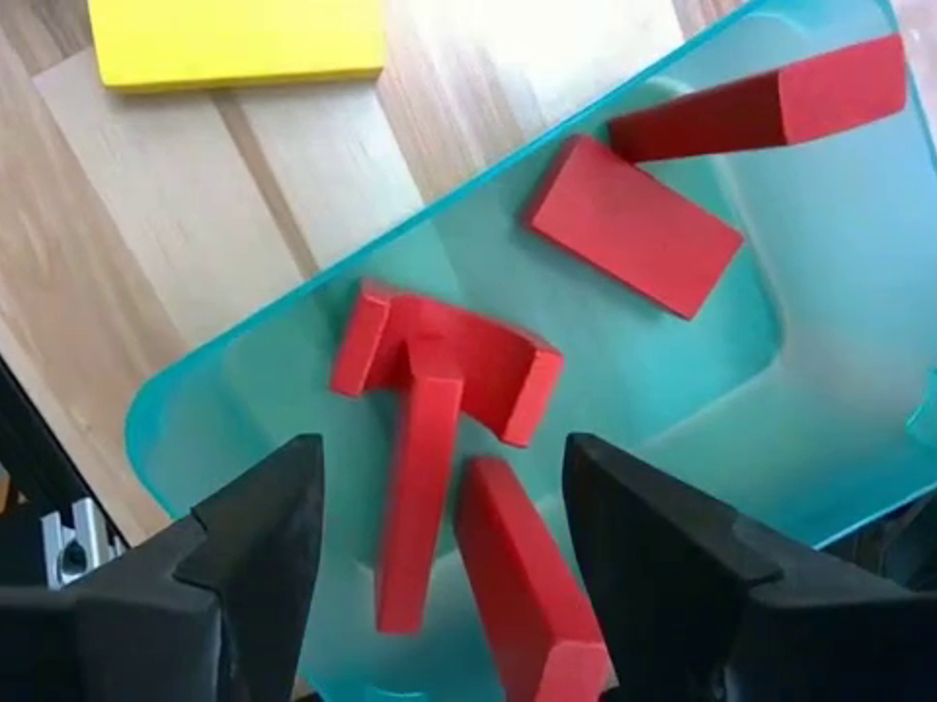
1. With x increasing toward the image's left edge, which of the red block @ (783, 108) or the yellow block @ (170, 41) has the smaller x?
the red block
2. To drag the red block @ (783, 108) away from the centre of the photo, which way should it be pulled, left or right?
right
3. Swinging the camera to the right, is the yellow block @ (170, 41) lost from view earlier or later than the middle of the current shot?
earlier
